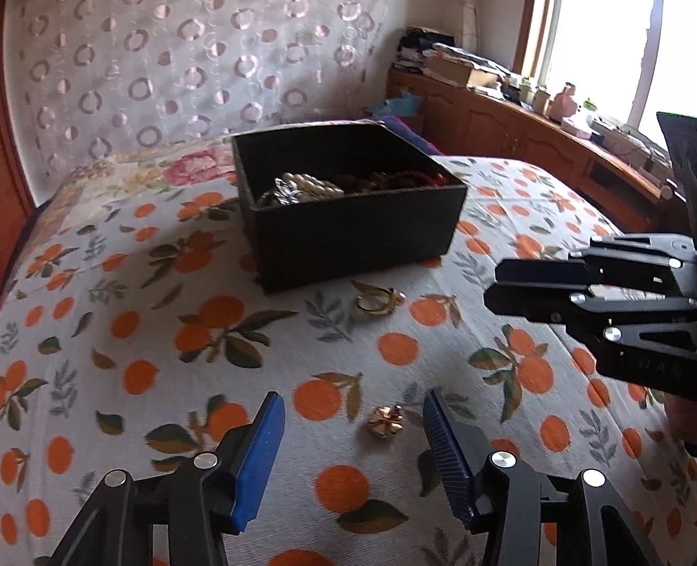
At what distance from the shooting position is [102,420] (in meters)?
0.114

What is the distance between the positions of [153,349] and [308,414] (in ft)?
0.303

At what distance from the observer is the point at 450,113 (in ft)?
5.152

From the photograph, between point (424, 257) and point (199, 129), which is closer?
point (424, 257)

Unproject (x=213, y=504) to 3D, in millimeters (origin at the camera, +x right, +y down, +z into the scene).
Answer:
(-32, 51, 57)

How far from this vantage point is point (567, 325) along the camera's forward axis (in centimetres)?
12.0

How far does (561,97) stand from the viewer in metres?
1.106

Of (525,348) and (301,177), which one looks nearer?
(525,348)

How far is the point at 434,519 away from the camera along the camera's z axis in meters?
0.100

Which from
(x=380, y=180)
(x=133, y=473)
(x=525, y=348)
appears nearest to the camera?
(x=133, y=473)

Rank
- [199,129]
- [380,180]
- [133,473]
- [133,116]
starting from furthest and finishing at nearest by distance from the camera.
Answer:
[199,129] > [133,116] > [380,180] > [133,473]

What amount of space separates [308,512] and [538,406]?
0.410 feet

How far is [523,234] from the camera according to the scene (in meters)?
0.259

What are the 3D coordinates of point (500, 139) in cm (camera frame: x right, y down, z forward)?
(72.7, -71.7, 133.4)

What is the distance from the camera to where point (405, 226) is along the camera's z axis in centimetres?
18.3

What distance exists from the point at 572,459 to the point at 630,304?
0.275 feet

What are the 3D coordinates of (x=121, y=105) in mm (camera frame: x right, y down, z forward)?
(-1300, -1071, 1305)

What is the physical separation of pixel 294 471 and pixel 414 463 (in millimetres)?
50

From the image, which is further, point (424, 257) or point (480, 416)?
point (424, 257)

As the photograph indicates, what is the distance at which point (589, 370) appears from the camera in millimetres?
157

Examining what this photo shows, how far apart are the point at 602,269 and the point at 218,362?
0.208 metres

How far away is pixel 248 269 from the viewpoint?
196mm

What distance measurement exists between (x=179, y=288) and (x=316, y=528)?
0.154m
